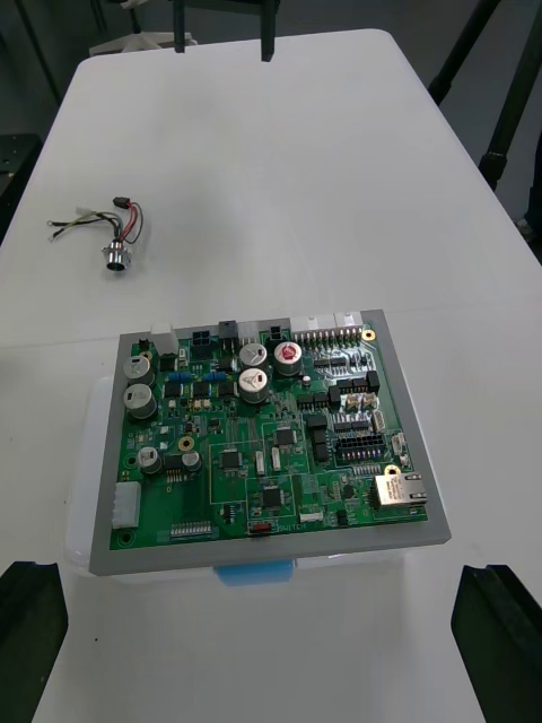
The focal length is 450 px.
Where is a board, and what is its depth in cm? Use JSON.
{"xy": [324, 443], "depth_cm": 26.6}
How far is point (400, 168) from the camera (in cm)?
68.5
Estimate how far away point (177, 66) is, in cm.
98.3
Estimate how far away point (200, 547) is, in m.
0.239
